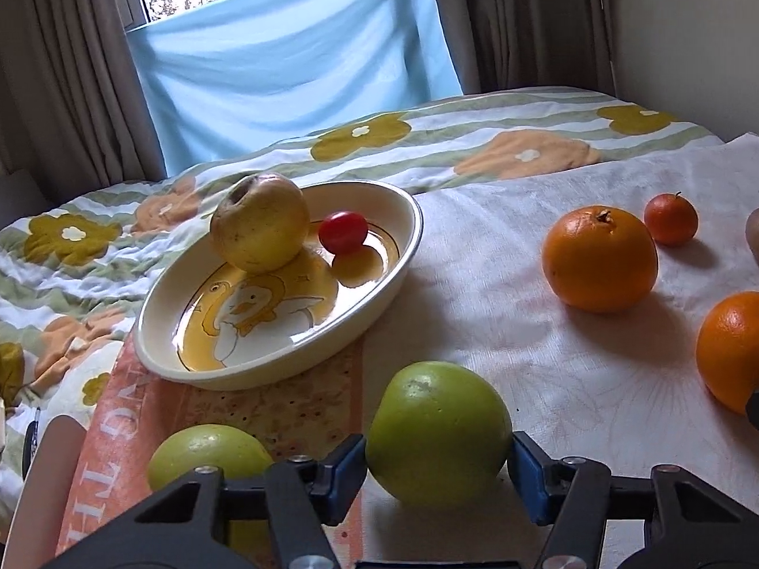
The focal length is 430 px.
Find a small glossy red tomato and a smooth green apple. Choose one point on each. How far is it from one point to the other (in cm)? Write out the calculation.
Small glossy red tomato: at (342, 232), depth: about 26.8 cm
Smooth green apple: at (439, 437), depth: about 12.5 cm
Gap across the image: about 11.9 cm
Depth gap = 26.8 - 12.5 = 14.3 cm
Total distance = sqrt(gap across the image^2 + depth gap^2) = sqrt(11.9^2 + 14.3^2) = 18.6 cm
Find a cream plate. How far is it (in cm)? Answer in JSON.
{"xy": [215, 326], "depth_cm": 25.6}
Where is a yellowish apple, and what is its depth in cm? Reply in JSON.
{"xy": [260, 227], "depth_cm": 24.8}
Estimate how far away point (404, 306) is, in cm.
24.2
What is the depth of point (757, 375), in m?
0.135
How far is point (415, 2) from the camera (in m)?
1.139
